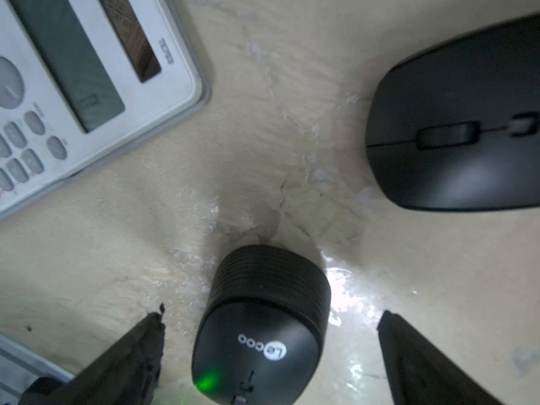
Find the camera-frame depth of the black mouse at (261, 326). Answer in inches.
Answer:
Around 3.7 in.
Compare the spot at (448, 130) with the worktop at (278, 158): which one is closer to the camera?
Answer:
Closer: the spot at (448, 130)
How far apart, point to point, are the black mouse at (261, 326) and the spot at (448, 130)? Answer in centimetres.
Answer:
That's roughly 9.5 cm.
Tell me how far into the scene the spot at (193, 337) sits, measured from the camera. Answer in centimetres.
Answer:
About 13.3 cm from the camera.
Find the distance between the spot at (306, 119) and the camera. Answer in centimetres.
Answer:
9.6 cm from the camera.
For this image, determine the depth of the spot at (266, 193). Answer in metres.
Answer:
Roughly 0.106 m.
